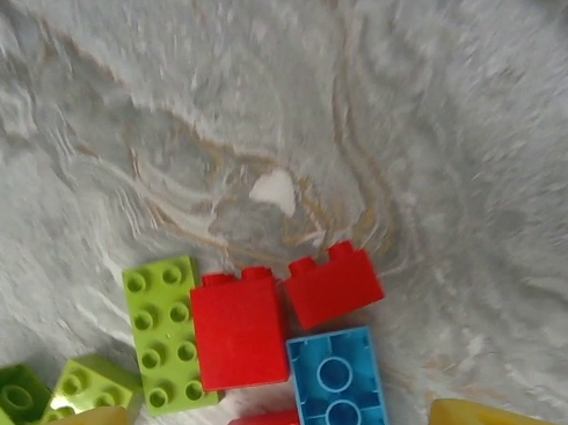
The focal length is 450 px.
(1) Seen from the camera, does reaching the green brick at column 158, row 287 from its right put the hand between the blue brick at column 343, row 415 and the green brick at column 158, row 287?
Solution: yes
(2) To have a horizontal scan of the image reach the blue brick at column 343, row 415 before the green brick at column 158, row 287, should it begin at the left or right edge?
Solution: right
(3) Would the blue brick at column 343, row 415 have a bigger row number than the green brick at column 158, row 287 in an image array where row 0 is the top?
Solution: yes
